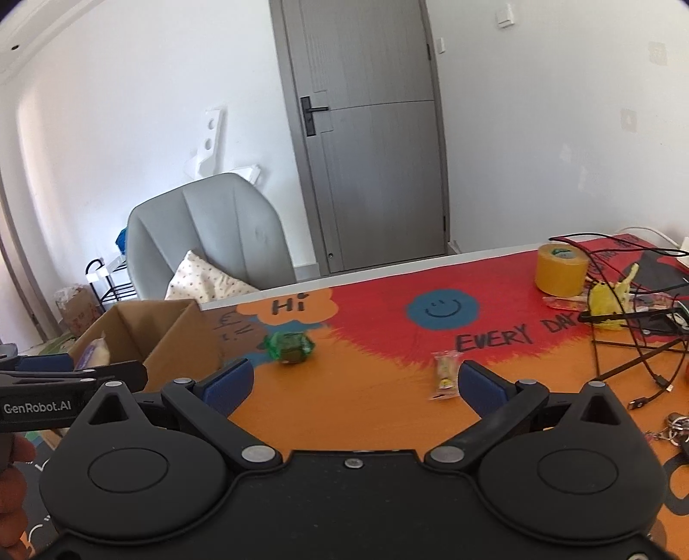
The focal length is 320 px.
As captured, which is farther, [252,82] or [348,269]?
[348,269]

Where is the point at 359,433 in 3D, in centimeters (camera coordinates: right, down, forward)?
(0.4, 13.0, 25.8)

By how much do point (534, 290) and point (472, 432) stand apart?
0.40m

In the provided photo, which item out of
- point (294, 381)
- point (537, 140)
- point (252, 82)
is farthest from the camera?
point (252, 82)

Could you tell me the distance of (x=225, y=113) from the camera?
4.898ft

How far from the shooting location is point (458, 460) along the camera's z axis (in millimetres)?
54

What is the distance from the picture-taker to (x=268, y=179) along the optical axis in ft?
5.61

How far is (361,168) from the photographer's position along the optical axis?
1.74 meters

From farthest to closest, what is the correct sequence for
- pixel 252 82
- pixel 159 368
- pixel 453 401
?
pixel 252 82, pixel 453 401, pixel 159 368

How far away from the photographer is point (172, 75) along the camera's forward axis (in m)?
1.33

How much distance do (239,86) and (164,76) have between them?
49.3 cm

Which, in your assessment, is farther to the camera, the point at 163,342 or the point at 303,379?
the point at 303,379

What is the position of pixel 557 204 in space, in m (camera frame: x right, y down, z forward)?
(0.635, -0.248, 0.838)

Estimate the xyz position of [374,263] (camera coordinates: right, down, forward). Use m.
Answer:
(0.129, -0.133, 2.049)

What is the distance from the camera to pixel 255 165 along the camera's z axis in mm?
1659

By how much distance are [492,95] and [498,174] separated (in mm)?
334

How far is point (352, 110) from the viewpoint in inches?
61.90

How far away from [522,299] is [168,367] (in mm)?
414

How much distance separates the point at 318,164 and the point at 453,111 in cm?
79.6

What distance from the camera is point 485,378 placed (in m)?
0.10

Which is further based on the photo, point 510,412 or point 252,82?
point 252,82

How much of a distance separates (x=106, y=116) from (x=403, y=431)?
226.7 centimetres

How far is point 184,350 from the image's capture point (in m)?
0.27
